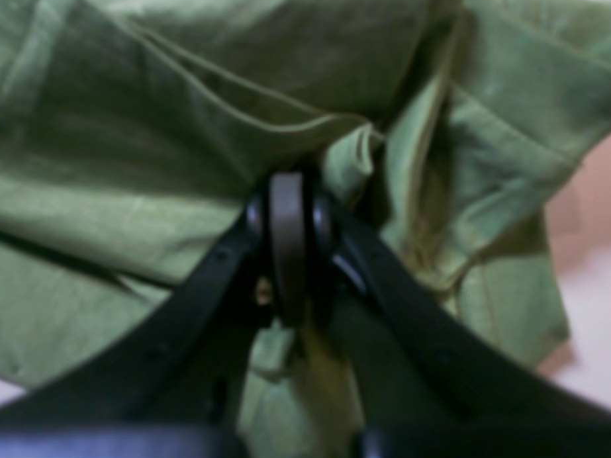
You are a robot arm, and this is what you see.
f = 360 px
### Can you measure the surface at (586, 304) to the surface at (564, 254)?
1.7 cm

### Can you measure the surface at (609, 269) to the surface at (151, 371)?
13.3 cm

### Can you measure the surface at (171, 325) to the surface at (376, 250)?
4.7 cm

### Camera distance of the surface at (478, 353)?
5.7 cm

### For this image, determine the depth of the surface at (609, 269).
11.3 cm

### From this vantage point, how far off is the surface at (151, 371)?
5.3 cm

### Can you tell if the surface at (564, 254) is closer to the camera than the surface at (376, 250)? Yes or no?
no

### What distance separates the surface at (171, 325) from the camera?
6.3 cm

